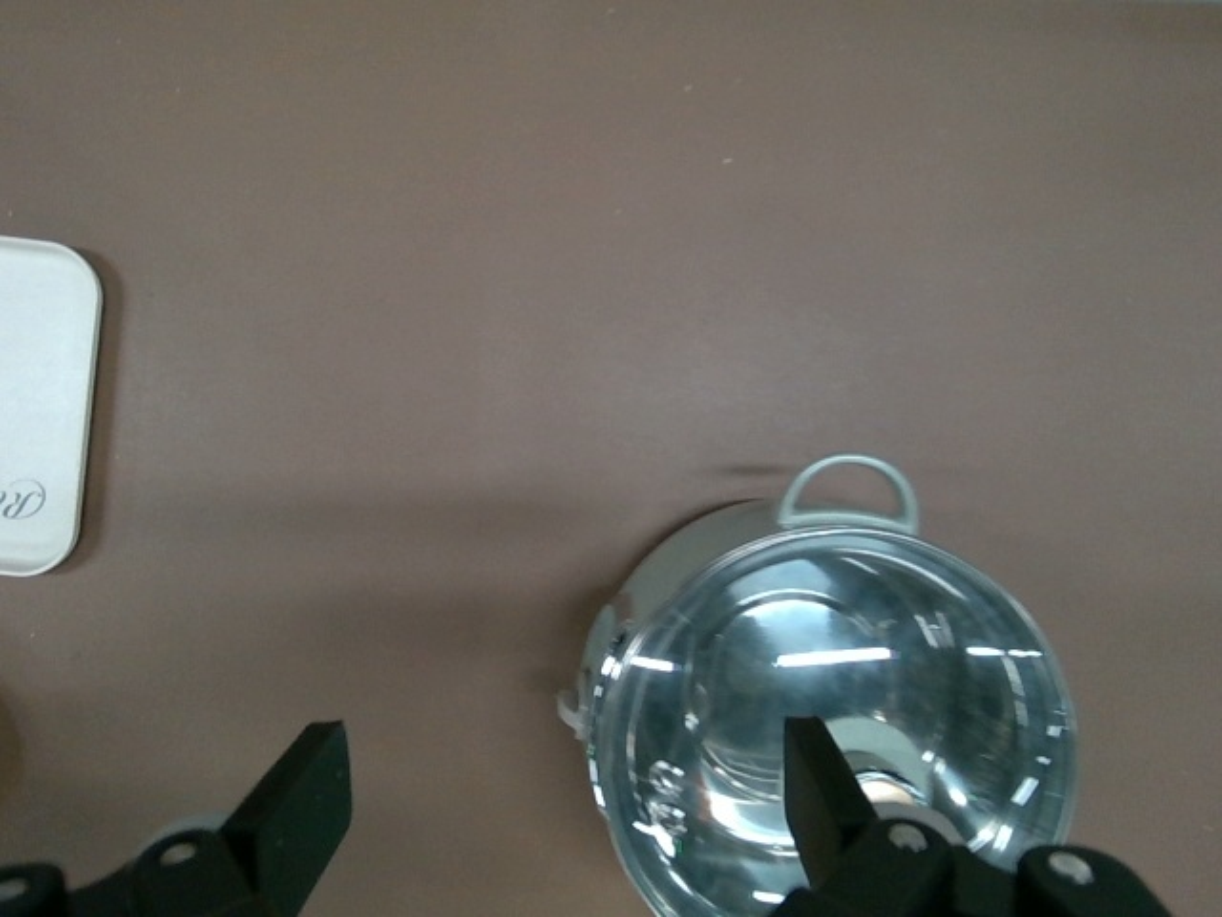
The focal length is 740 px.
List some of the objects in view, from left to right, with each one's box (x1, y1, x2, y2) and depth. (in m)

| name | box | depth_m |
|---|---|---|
| white plastic tray | [0, 237, 101, 577] | 0.482 |
| pot with glass lid | [559, 455, 1075, 917] | 0.432 |

